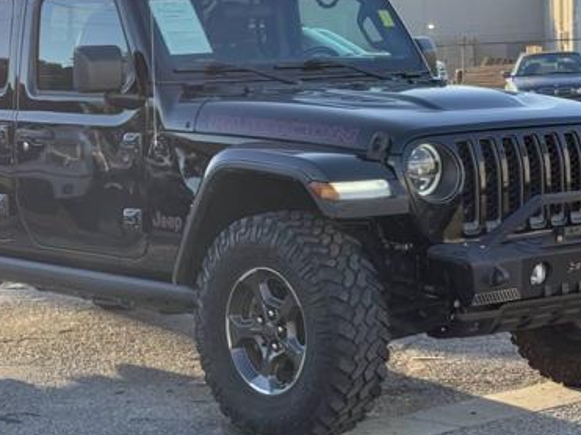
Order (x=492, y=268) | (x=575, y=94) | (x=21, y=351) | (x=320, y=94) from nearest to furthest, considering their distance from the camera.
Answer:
(x=492, y=268) < (x=320, y=94) < (x=21, y=351) < (x=575, y=94)

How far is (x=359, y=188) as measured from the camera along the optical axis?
195 inches

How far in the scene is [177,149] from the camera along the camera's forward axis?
18.9ft

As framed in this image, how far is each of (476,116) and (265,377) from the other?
1382 mm

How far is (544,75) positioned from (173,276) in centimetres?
2219

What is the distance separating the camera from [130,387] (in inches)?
256

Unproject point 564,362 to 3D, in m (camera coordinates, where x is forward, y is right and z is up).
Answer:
(6.28, 1.29, -0.68)

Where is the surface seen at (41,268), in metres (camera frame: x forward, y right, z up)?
(6.50, -1.24, -0.25)

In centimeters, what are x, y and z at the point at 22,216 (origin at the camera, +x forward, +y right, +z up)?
(654, -134, 0)

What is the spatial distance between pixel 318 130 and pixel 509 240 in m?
0.87

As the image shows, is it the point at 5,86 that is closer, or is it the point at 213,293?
the point at 213,293

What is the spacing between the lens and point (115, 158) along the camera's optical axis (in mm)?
6004

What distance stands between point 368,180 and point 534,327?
4.51ft

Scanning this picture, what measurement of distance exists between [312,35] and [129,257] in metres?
1.45

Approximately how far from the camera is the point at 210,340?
217 inches

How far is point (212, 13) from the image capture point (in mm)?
6266

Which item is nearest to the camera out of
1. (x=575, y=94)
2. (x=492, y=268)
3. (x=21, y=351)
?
(x=492, y=268)

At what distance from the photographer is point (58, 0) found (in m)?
6.45

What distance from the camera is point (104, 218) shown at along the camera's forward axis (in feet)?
20.0

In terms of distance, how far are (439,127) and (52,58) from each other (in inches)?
86.7

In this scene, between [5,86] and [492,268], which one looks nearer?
[492,268]

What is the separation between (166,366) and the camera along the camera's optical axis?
272 inches

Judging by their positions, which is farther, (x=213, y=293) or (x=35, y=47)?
(x=35, y=47)
